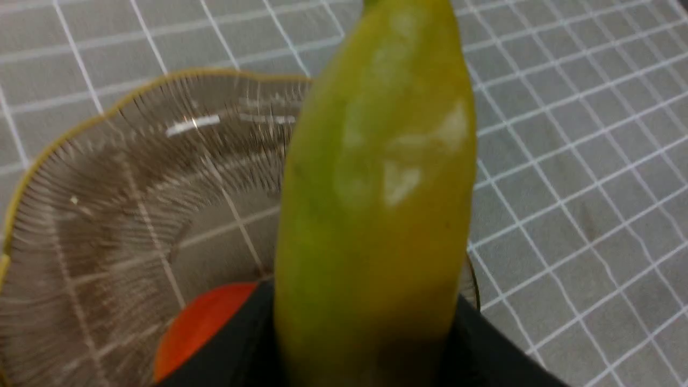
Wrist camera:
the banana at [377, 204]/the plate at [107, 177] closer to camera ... banana
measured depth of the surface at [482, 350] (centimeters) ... 8.5
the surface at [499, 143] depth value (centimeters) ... 40.6
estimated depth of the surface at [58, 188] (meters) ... 0.255
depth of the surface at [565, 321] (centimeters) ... 35.3
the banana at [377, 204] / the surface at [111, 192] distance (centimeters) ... 23.3
